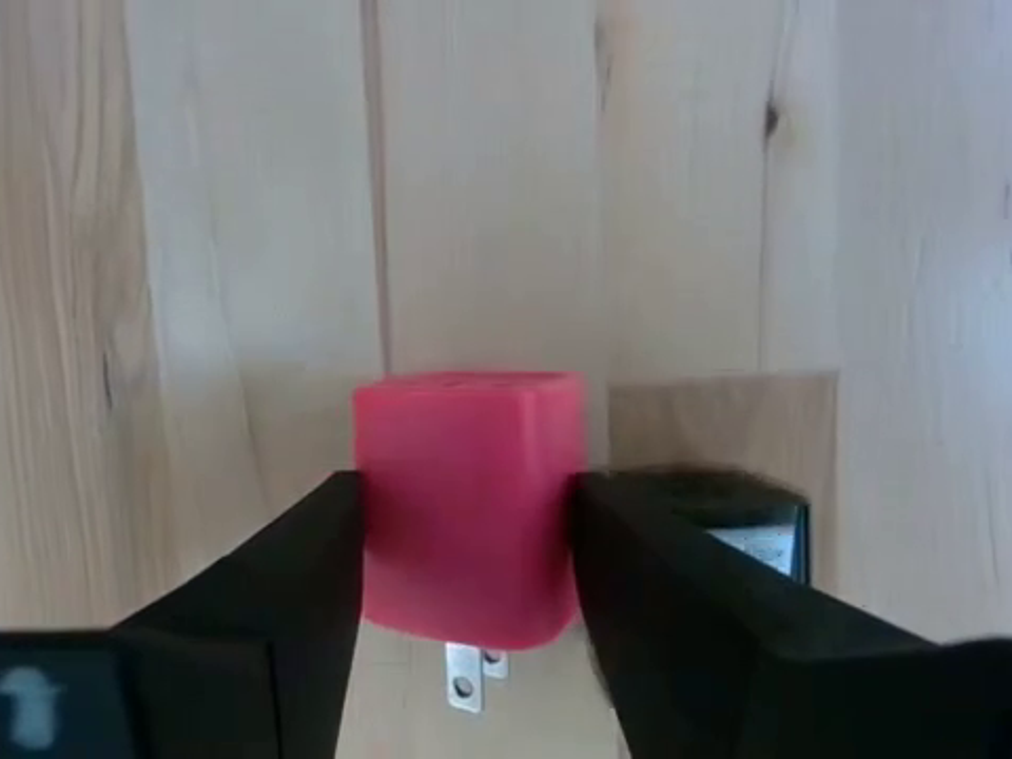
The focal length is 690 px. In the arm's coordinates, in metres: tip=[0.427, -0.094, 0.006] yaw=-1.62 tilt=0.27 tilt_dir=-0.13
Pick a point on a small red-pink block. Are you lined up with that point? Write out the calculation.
Small red-pink block: at (469, 530)
Going straight down, the gripper lands at: (474, 505)
Gap right in the picture ~ -0.002 m
Gap up in the picture ~ 0.000 m
Picture right, in the arm's axes = (cos(yaw), sin(yaw)) = (cos(-1.62), sin(-1.62)) = (-0.049, -0.999)
Picture up, in the arm's axes = (-sin(yaw), cos(yaw)) = (0.999, -0.049)
Move = gap right * picture right + gap up * picture up = -0.002 * (-0.049, -0.999) + 0.000 * (0.999, -0.049) = (0.000, 0.002) m
New position = tip + move = (0.427, -0.094) + (0.000, 0.002) = (0.427, -0.092) m
Length of the move = sqrt(0.000**2 + 0.002**2) = 0.002 m
Lined up (within 0.02 m)? 0.002 < 0.02, so yes
